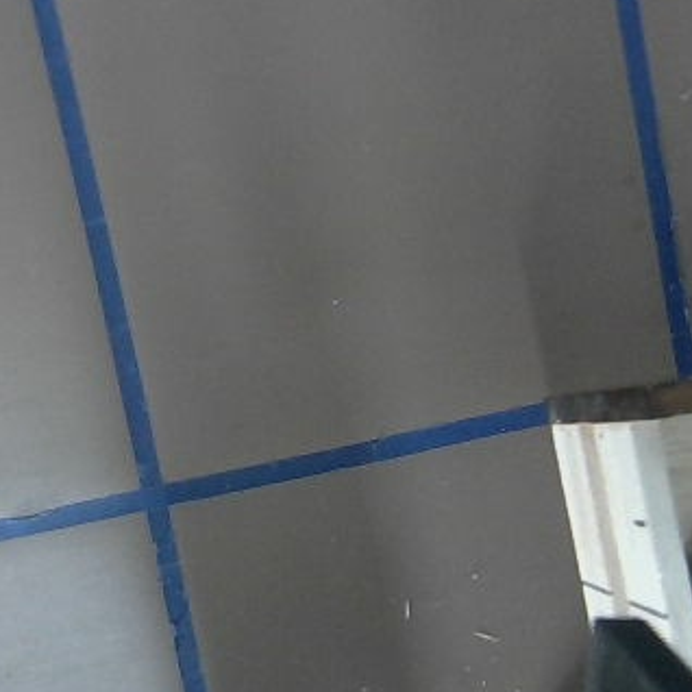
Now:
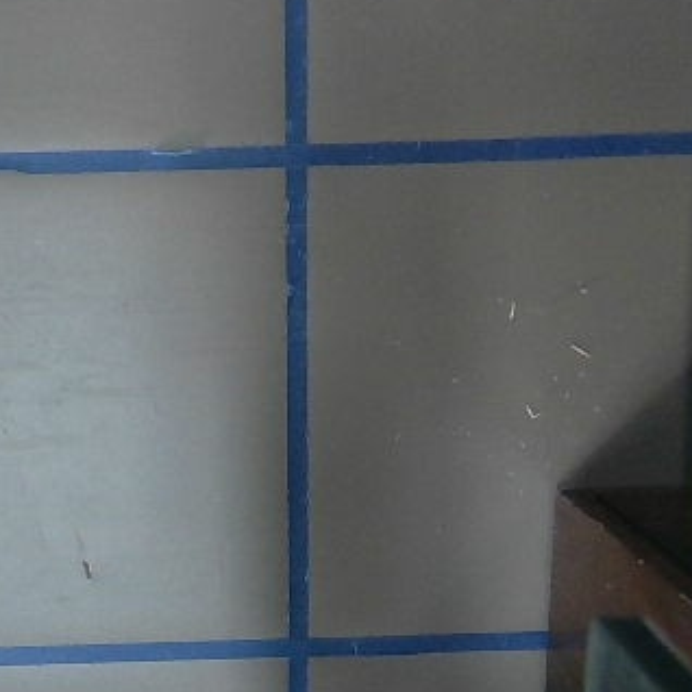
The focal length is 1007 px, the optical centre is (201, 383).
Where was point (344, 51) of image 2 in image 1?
[183, 385]
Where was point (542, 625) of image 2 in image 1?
out of view
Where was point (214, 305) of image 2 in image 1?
[99, 661]
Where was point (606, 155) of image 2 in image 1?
[466, 439]
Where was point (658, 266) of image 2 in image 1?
[545, 537]
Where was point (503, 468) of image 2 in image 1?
out of view
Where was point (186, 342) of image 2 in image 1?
out of view
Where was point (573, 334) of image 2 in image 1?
[474, 621]
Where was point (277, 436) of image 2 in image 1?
out of view
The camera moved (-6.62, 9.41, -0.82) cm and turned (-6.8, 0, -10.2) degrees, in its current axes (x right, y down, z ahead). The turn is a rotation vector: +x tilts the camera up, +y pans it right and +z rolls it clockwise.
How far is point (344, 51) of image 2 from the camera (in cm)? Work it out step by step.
In image 1: (183, 385)
Lens distortion: small
Without the rotation = (183, 385) rotated by (6.8, 0, 10.2) degrees = (193, 262)
Shift in y = 262 − 51 = 211 px
Pixels from centre = 262 − 383 = -121 px
Depth = (focal length × move down − pixels from centre × move ahead) / shift = (1007 × 9.41 − (-121) × (-0.82)) / 211 = (9475.87 − 99.22) / 211 = 9376.65 / 211 = 44.4 cm
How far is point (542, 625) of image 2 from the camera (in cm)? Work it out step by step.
In image 1: out of view, so can't triangulate
Estimated depth ≈ 48.5 cm
